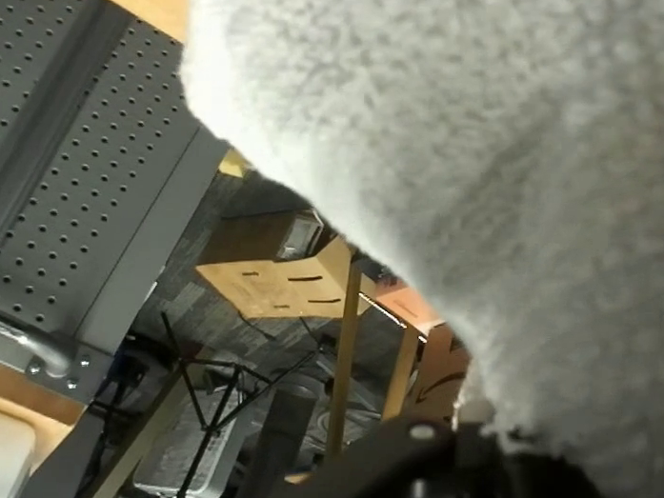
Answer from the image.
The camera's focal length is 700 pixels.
What distance separates the point at 54,12 from the camera (cm)? Leave out the unit.
101.4
I need the actual distance from the point at 613,305 to the point at 403,469, not the on-screen one. Report lengths in cm. Leave out the unit.
4.1
what's the real distance the point at 372,368 to the point at 54,12
Report lengths in cm. Leave out the unit.
162.2
Does the gap between the lens and the point at 82,189 exceed 210 cm?
nope
I'd like the distance from the camera to the point at 403,469. Report lengths in cm. Leave out the unit.
10.8
Ranking the point at 191,355 and the point at 30,144 by distance from the camera, which comes out farther?
point at 191,355
What's the z-distance of the point at 613,305 from the camera (cm)? Leave out the unit.
9.9
What's the distance to the point at 372,368 from the camera position (cm)? Leave out the unit.
237.5
